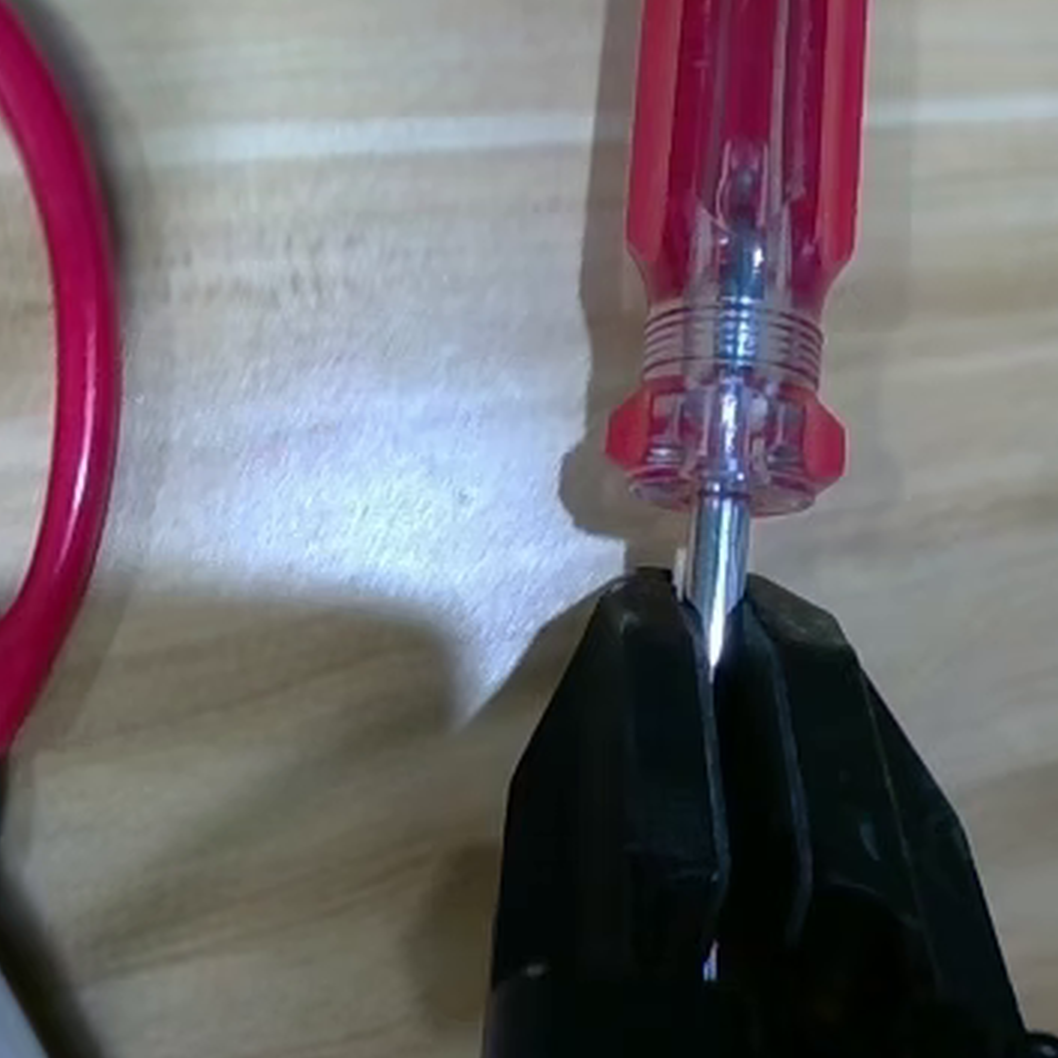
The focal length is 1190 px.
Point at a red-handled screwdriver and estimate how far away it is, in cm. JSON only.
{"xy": [744, 112], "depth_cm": 11.2}
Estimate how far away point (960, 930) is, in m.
0.076
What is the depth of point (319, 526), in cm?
12.5
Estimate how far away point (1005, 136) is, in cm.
14.4
